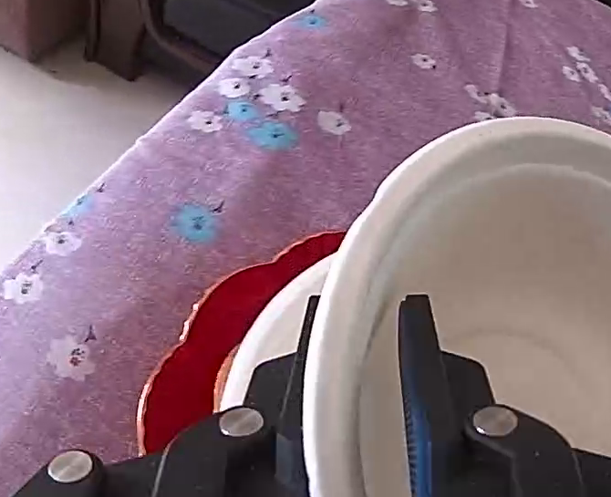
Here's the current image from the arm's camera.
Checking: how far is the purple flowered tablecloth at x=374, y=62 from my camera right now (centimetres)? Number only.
38.2
